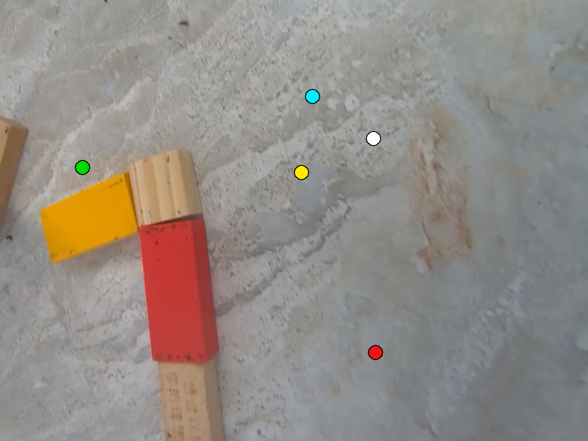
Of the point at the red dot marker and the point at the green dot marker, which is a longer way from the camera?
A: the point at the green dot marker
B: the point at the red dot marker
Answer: A
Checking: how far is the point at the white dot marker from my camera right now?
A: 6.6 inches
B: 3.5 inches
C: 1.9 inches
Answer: A
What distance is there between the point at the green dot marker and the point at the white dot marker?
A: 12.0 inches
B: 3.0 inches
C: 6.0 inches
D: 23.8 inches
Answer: C
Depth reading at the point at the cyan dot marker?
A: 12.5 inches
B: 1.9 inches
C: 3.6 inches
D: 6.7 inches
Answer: D
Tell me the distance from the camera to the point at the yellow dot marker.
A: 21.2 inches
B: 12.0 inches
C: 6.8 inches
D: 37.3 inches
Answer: C
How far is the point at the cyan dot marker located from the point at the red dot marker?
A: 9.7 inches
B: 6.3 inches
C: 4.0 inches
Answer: C
